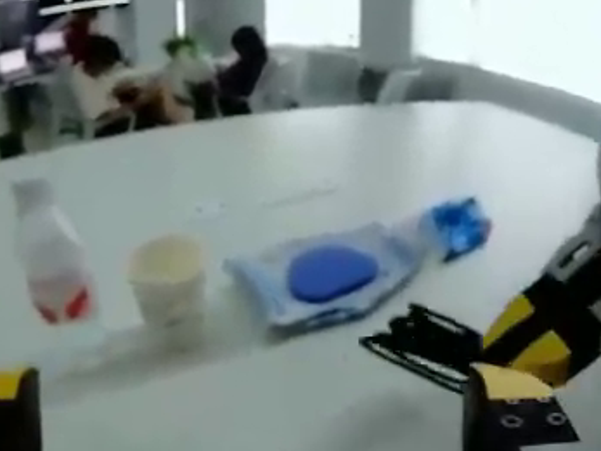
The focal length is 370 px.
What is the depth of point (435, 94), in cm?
247.5
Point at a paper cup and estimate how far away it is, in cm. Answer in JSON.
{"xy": [167, 264], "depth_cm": 30.9}
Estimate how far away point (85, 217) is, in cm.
54.1
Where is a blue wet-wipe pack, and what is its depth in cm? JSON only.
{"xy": [316, 281], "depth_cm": 37.5}
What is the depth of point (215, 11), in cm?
515.5
